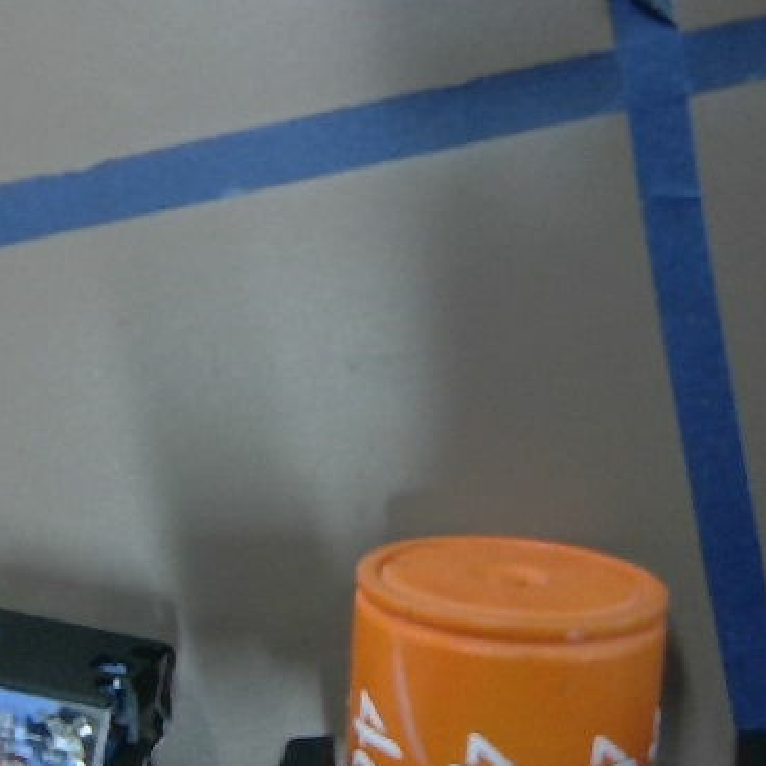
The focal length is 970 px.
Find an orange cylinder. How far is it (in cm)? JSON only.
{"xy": [507, 658], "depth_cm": 12.2}
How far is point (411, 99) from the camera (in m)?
0.158
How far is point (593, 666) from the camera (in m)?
0.126
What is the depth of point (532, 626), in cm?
12.4
